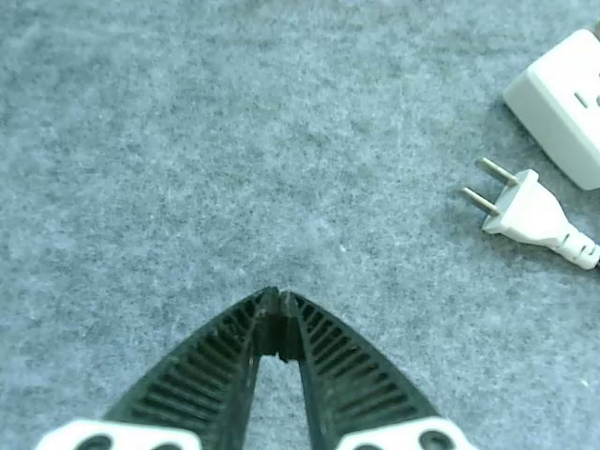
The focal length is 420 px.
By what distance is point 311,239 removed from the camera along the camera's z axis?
148 mm

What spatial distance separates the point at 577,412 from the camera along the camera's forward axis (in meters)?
0.141

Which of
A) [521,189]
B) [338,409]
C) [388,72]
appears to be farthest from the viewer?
[388,72]

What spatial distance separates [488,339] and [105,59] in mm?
171

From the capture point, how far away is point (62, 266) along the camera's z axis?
0.472 feet

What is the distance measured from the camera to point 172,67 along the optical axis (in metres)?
0.158

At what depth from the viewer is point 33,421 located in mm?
135

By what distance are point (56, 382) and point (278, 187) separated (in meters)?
0.097

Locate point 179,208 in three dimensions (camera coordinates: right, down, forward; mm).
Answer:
(-46, -6, 148)

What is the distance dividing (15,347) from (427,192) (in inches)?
5.88

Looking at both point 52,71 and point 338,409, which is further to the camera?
point 52,71

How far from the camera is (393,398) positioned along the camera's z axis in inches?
3.25

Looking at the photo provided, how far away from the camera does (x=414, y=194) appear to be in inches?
6.00

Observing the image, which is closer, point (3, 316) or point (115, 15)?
point (3, 316)

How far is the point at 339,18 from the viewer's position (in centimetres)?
16.4

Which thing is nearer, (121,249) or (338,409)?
(338,409)

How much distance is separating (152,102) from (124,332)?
8.2 cm

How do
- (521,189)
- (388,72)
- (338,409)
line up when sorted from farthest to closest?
(388,72)
(521,189)
(338,409)

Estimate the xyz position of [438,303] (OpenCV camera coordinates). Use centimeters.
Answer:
(4.4, 2.7, 14.6)

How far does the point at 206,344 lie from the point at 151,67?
11.2 centimetres

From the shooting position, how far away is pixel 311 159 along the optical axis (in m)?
0.153

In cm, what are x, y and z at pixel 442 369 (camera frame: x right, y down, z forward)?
(4.4, 4.8, 14.2)

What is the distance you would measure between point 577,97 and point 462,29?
52 millimetres
